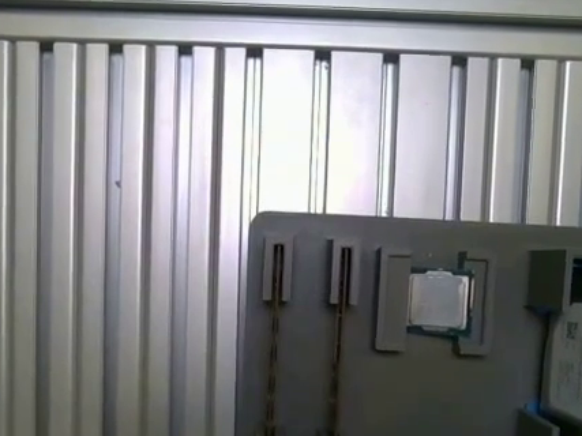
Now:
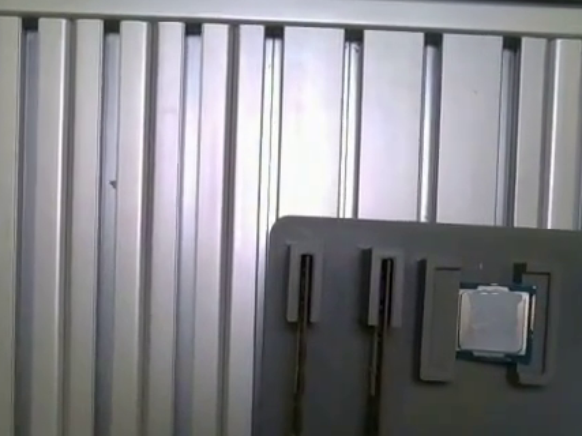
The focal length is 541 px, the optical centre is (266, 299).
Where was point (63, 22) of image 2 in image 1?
[74, 46]
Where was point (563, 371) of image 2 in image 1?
[500, 343]
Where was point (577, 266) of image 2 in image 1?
[512, 254]
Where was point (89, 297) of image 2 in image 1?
[98, 280]
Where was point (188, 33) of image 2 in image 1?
[181, 54]
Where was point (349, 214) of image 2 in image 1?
[319, 208]
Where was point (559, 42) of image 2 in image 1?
[500, 61]
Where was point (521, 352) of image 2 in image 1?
[462, 327]
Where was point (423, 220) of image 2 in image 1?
[381, 213]
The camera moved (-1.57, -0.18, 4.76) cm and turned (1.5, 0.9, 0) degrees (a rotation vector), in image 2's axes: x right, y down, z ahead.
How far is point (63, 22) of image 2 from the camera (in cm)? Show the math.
Same point in image 1: (74, 46)
Lens distortion: small
Without the rotation = (74, 46) rotated by (-1.5, -0.9, 0) degrees = (67, 62)
Disparity in y = 62 - 22 = 40 px
Pixels from centre = 62 - 299 = -237 px
Depth = (focal length × move down - pixels from centre × move ahead) / disparity = (541 × (-0.18) - (-237) × 4.76) / 40 = (-97.38 - (-1128.12)) / 40 = 1030.74 / 40 = 25.8 cm
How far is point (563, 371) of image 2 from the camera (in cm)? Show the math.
Same point in image 1: (500, 343)
Lens distortion: small
Without the rotation = (500, 343) rotated by (-1.5, -0.9, 0) degrees = (491, 357)
Disparity in x = 491 - 563 = -72 px
Pixels from centre = 491 - 266 = 225 px
Depth = (focal length × move right - pixels from centre × move ahead) / disparity = (541 × (-1.57) - 225 × 4.76) / (-72) = (-849.37 - 1071) / (-72) = -1920.37 / (-72) = 26.7 cm
